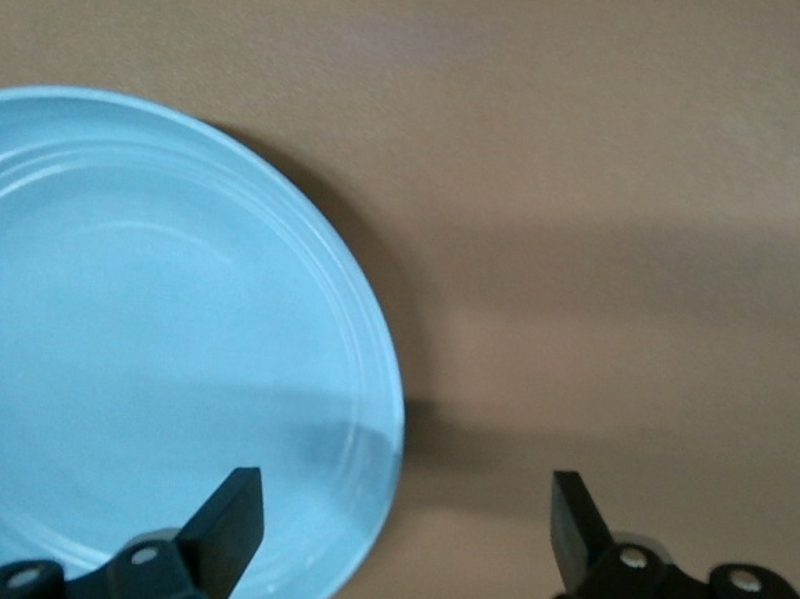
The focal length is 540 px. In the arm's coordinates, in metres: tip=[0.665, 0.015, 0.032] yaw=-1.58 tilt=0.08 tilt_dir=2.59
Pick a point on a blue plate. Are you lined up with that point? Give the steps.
Blue plate: pixel (196, 334)
Where the gripper would land: (420, 440)
Gap right in the image ≈ -0.075 m
Gap up in the image ≈ 0.042 m
Image right, in the arm's axes = (cos(yaw), sin(yaw)) = (cos(-1.58), sin(-1.58)) = (-0.009, -1.000)
Image up, in the arm's axes = (-sin(yaw), cos(yaw)) = (1.000, -0.009)
Move = gap right · image right + gap up · image up = -0.075 · (-0.009, -1.000) + 0.042 · (1.000, -0.009) = (0.043, 0.075) m
Target = tip + move = (0.665, 0.015) + (0.043, 0.075) = (0.708, 0.090) m
Distance to move = √(0.043² + 0.075²) = 0.086 m
Lined up (within 0.02 m)? 0.086 ≥ 0.02, so no
